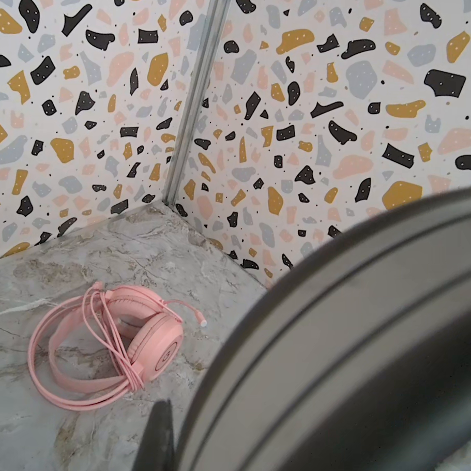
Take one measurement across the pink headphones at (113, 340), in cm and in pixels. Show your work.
True span ≈ 17.4 cm
Edge pixels: (85, 292), (141, 387)
Span in pixels = √((141 - 85)² + (387 - 292)²) = 110 px
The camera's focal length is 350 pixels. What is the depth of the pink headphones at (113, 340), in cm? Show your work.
Distance = focal length · true span / span in pixels = 350 · 17.4 / 110 = 55.4 cm
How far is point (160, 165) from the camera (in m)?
0.917
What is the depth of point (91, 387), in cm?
50.0
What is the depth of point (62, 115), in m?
0.628
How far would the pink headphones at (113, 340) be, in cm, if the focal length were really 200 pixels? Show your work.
Distance = focal length · true span / span in pixels = 200 · 17.4 / 110 = 31.6 cm
